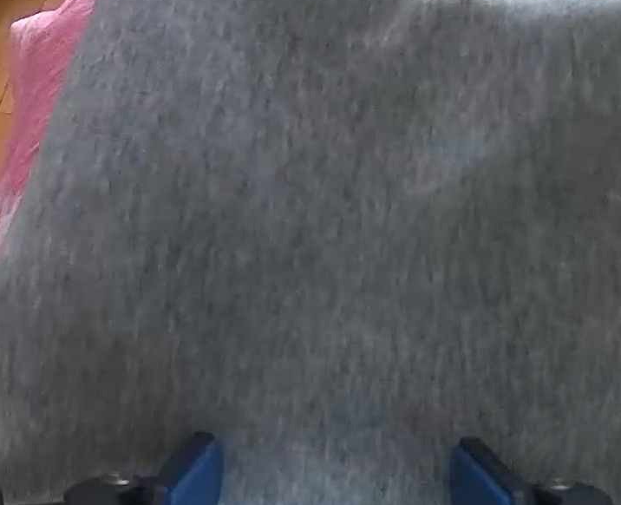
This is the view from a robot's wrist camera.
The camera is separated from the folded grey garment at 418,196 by 15.7 centimeters.
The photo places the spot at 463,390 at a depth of 14.7 centimeters.
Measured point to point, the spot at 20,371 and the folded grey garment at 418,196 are 10.3 centimeters apart.
